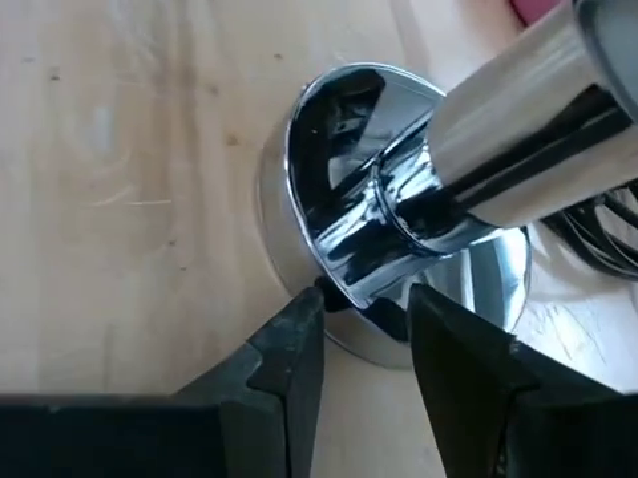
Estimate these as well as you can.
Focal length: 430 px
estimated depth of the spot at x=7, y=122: 9.3 centimetres
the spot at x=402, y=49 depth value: 18.2 centimetres
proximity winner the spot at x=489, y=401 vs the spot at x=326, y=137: The spot at x=489, y=401
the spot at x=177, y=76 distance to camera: 12.0 centimetres
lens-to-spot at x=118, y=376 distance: 8.8 centimetres
